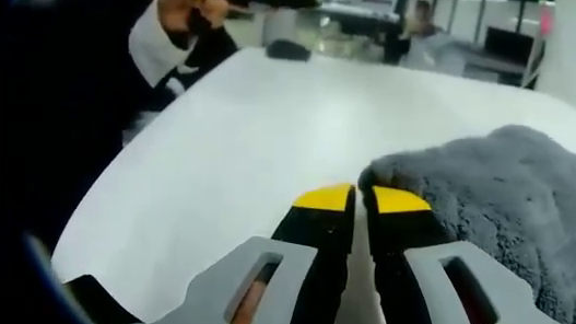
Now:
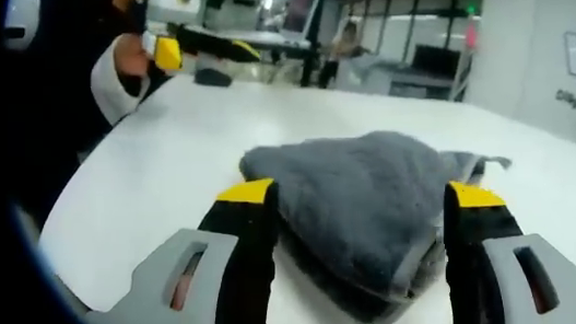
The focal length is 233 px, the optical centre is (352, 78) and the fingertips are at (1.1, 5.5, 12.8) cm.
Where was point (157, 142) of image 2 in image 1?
[221, 123]
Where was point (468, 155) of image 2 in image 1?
out of view
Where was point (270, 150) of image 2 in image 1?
[417, 155]
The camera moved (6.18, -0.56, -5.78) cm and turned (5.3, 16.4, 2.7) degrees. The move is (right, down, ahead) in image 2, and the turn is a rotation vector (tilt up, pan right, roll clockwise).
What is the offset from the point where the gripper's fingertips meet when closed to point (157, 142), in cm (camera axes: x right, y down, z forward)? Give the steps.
In image 1: (221, 123)
Lens distortion: too large to triangulate
Depth ≈ 20.3 cm
Right of the camera ≈ -24.1 cm
Down from the camera ≈ 7.9 cm
Offset = (right, down, depth) - fingertips = (-24.1, 7.9, 20.3) - (1.1, 5.5, 12.8) = (-25.2, 2.4, 7.5) cm
Between the fingers? no
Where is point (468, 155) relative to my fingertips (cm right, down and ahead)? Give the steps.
In image 1: out of view, so can't triangulate
Depth ≈ 20.7 cm
Right of the camera ≈ 11.7 cm
Down from the camera ≈ 7.9 cm
Offset = (right, down, depth) - fingertips = (11.7, 7.9, 20.7) - (1.1, 5.5, 12.8) = (10.6, 2.4, 7.9) cm
Between the fingers? no
